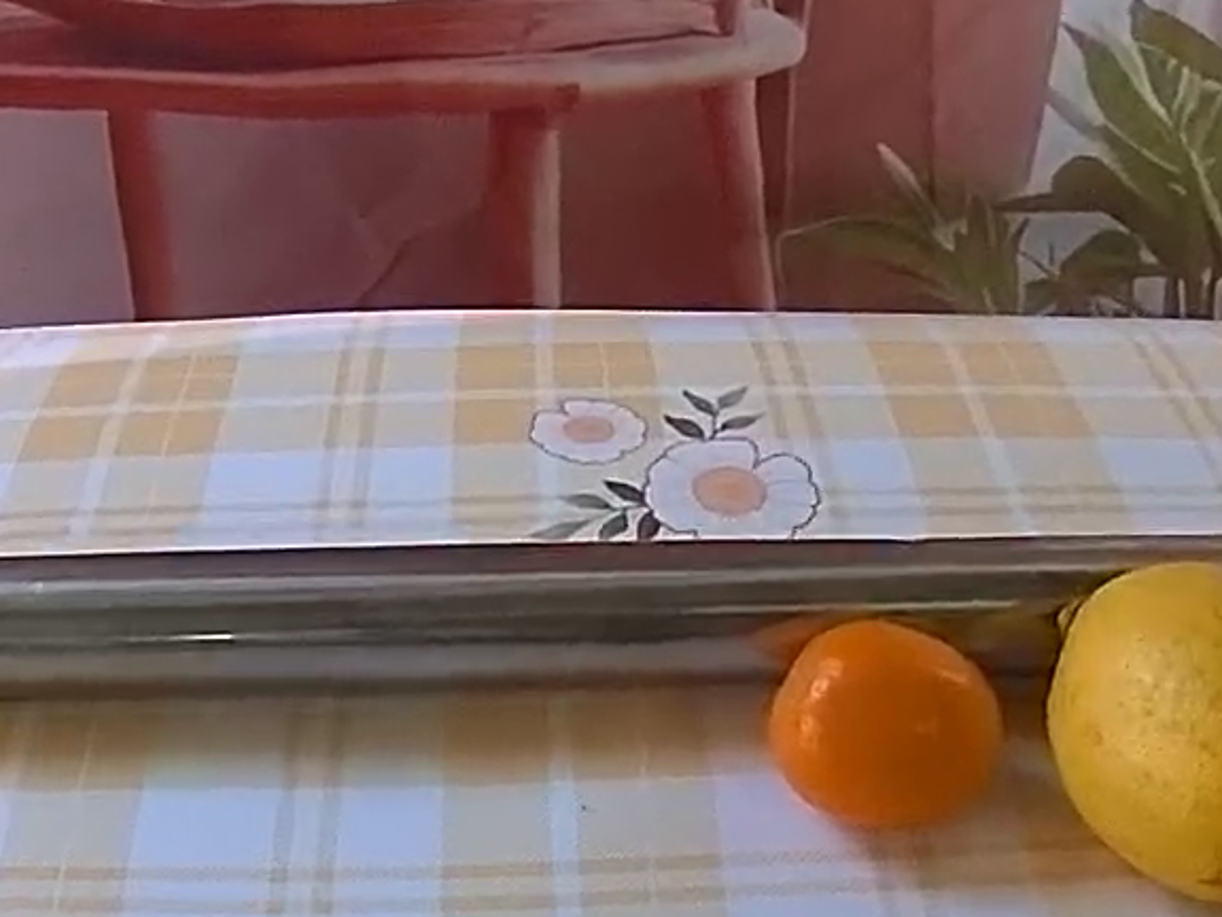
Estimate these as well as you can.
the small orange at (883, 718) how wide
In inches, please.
roughly 1.6 inches
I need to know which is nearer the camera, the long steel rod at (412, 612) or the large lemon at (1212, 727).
Going with the large lemon.
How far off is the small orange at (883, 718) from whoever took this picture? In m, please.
Maybe 0.266 meters.
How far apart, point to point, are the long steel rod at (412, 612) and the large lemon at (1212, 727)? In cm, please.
I get 14.2 centimeters.
